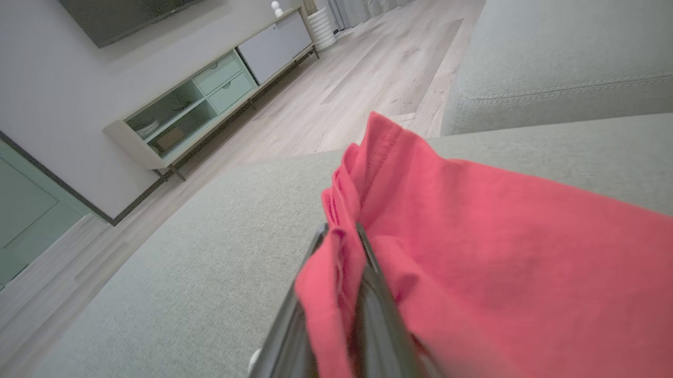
Prompt: Tell me how far into the scene the spot at pixel 497,105 sits, measured from the camera.
Response: I'd estimate 35 centimetres.

Prompt: Say the depth of the spot at pixel 257,39.
Response: 206 centimetres from the camera.

Prompt: How much further from the lens than the spot at pixel 193,296 is the spot at pixel 71,262?
Response: The gap is 145 centimetres.

Prompt: I need the actual distance from the spot at pixel 127,38 to the spot at pixel 176,136, not the on-screen one.
Response: Straight line: 74 centimetres.

Prompt: Depth estimate for the spot at pixel 176,136, please.
Response: Maybe 176 centimetres.

